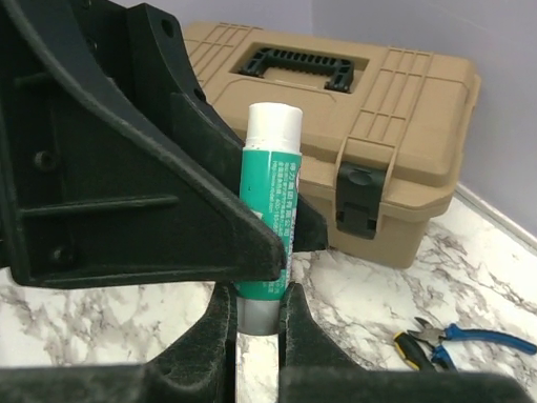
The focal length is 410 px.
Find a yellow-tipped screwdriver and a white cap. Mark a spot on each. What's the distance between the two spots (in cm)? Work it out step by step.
Yellow-tipped screwdriver: pixel (411, 351), depth ≈ 50.3 cm
White cap: pixel (275, 122), depth ≈ 12.1 cm
Difference across the image ≈ 23.4 cm
Depth difference = 50.3 - 12.1 = 38.2 cm
Straight-line distance = √(difference across the image² + depth difference²) = √(23.4² + 38.2²) = 44.8 cm
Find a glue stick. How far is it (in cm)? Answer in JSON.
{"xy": [271, 157], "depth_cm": 12.2}
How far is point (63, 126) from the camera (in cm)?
13.0
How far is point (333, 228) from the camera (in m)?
0.569
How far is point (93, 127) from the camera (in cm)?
12.6
